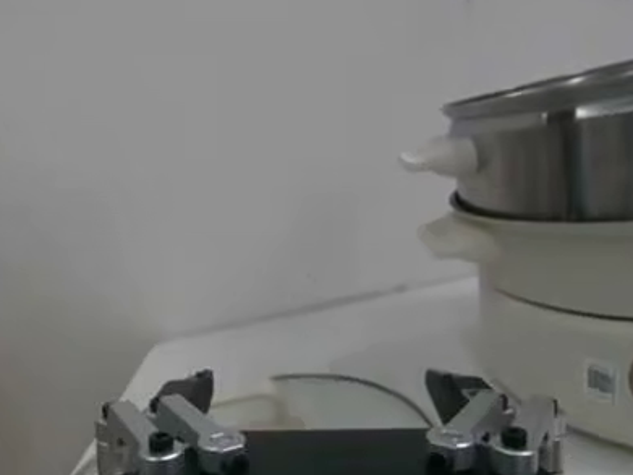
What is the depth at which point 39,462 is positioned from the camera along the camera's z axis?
73.1cm

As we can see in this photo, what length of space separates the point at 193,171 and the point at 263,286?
17.1 cm

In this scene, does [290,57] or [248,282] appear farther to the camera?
[248,282]

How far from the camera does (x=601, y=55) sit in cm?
64.3

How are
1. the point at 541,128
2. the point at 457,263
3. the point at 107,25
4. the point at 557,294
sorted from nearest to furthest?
the point at 541,128
the point at 557,294
the point at 107,25
the point at 457,263

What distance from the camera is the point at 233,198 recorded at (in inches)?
26.19

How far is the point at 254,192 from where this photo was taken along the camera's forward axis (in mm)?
664

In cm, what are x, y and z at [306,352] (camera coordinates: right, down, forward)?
(-1.1, 12.4, 56.9)

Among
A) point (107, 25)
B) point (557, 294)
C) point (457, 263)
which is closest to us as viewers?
point (557, 294)

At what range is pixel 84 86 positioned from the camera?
63.1cm

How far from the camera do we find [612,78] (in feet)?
0.886

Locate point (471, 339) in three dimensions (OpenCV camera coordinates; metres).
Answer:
(0.151, 0.100, 0.523)

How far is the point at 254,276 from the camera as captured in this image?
2.255 feet

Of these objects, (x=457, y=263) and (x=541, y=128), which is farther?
(x=457, y=263)

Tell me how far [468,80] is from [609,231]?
0.404m

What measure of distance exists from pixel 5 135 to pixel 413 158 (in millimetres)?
525

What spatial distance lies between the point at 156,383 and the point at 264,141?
0.308 meters

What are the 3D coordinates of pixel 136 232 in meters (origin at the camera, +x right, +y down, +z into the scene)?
(-0.230, -0.006, 0.669)

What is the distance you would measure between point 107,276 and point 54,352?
0.442 ft

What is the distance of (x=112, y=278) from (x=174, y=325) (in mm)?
101

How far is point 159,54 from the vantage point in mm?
627

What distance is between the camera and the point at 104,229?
667mm
